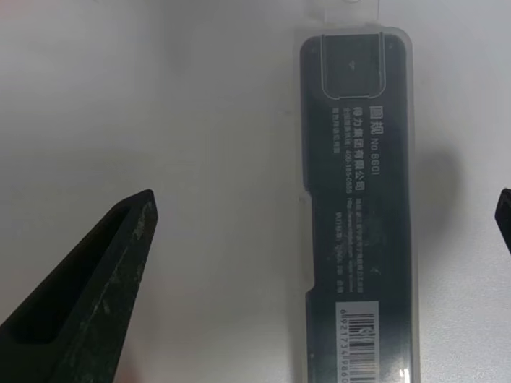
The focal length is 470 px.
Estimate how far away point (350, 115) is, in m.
0.147
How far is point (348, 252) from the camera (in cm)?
14.7
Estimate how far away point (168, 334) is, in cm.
16.6
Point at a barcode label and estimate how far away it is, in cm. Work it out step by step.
Pixel: (357, 313)
Edges: (337, 356), (378, 356)
Size in the image = 378 − 337 = 41 px
Physical size ≈ 1.3 cm
Distance from the camera = focal length × physical size ÷ size in the image = 470 × 1.3 ÷ 41 = 14.9 cm
